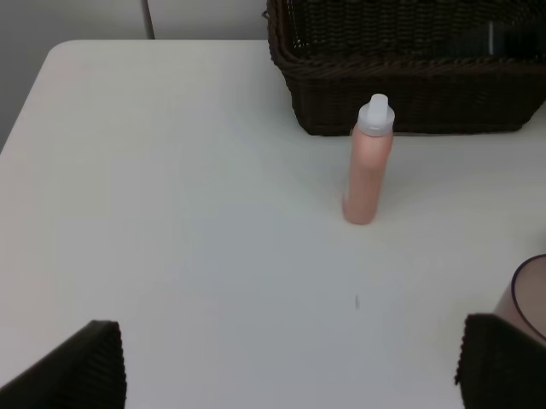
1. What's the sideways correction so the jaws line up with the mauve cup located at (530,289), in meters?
0.155 meters to the right.
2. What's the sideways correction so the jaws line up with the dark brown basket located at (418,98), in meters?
0.133 meters to the right.
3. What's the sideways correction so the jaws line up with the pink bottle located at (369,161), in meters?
0.071 meters to the right.
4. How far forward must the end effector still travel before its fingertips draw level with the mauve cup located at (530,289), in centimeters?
17.6 centimeters.
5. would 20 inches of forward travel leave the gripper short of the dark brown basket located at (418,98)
No.
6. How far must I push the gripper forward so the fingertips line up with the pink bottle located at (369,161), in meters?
0.286 meters.
